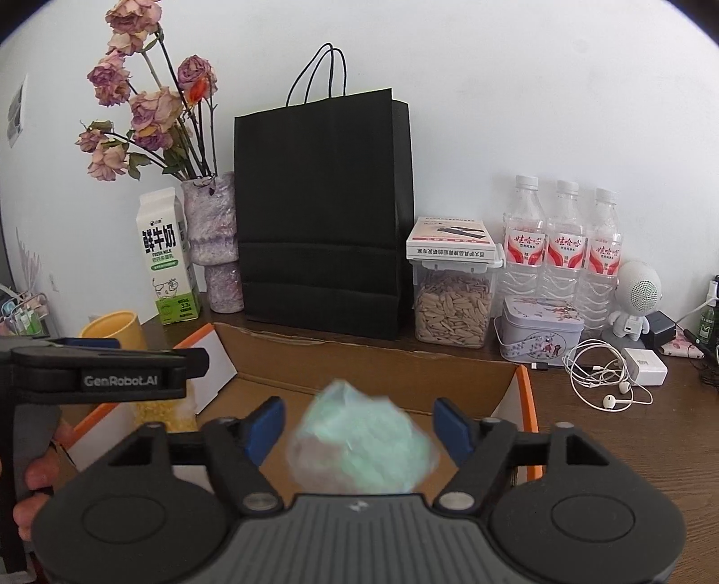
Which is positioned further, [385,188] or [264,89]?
[264,89]

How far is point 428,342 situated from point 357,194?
21.2 cm

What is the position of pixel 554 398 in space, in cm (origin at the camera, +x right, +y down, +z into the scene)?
(21.6, 8.2, 32.1)

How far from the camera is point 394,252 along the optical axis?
0.405 meters

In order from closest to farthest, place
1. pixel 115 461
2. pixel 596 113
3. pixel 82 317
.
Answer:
pixel 115 461 < pixel 596 113 < pixel 82 317

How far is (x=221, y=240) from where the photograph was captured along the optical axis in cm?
48.9

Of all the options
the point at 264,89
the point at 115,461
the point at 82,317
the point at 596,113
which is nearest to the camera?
the point at 115,461

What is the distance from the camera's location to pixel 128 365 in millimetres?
108

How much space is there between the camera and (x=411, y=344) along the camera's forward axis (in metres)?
0.442

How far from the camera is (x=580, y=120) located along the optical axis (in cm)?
33.5

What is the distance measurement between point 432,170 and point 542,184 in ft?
0.539

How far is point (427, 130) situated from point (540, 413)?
0.405m

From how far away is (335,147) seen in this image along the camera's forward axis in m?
0.377

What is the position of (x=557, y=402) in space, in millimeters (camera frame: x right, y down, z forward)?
(215, 85, 314)

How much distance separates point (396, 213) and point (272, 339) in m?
0.205

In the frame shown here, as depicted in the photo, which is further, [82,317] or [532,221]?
[82,317]

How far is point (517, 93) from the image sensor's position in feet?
1.158

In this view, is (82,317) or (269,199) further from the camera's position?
(82,317)

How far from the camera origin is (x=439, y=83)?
0.385m

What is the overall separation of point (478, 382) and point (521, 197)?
28.1cm

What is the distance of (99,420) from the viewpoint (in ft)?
0.690

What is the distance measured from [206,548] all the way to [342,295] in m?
0.423

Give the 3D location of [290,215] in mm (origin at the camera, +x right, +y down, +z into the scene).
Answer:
(-97, -151, 439)
